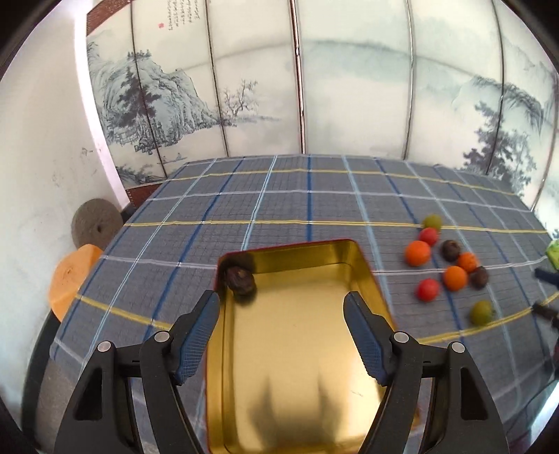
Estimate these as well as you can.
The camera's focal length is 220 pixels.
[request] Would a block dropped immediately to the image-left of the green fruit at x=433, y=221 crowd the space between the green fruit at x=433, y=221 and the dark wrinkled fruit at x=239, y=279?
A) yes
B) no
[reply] A
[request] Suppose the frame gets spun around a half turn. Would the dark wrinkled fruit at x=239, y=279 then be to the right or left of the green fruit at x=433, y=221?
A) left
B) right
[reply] B
